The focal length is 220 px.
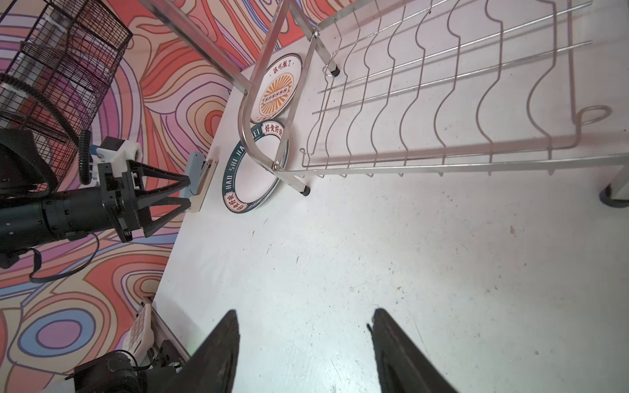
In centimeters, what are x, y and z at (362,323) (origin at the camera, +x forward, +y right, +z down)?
(24.9, 6.9, 13.5)

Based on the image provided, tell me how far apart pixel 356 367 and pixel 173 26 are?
1.238ft

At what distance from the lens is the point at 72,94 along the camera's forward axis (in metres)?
0.496

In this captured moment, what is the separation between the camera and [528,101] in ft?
0.718

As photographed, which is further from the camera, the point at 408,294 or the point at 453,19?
the point at 453,19

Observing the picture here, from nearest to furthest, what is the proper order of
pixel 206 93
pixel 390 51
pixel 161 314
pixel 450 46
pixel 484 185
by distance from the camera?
pixel 484 185 → pixel 450 46 → pixel 390 51 → pixel 161 314 → pixel 206 93

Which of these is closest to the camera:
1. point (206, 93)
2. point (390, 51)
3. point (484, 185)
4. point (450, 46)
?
point (484, 185)

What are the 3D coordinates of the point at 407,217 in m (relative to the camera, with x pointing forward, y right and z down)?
(0.257, 0.123, 0.024)

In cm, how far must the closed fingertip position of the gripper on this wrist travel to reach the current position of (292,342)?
24.1

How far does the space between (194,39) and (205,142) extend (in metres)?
0.548

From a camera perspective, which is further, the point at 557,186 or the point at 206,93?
the point at 206,93

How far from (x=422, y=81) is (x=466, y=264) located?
225 mm

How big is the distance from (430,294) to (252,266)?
27.7 cm

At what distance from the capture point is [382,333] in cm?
8.1

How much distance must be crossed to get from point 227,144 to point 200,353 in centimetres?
59.9

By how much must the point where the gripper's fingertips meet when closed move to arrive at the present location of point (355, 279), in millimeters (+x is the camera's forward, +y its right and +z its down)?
(176, 68, 46)

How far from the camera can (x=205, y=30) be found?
0.680 meters

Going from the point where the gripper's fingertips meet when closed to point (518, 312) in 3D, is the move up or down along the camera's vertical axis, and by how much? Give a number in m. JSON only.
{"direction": "down", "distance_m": 0.039}

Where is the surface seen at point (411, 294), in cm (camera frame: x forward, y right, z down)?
(22.9, 11.5, 9.7)

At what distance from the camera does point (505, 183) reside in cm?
21.1

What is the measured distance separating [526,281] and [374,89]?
0.285 meters

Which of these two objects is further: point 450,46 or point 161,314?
point 161,314

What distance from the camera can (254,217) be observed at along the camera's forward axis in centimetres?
43.3

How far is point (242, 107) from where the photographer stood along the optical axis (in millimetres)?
274

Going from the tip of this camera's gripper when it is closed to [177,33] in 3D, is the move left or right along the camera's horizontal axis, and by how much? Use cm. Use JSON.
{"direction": "left", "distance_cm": 12.2}

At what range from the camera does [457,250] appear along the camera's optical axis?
21.8 cm

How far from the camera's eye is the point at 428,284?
22.3 centimetres
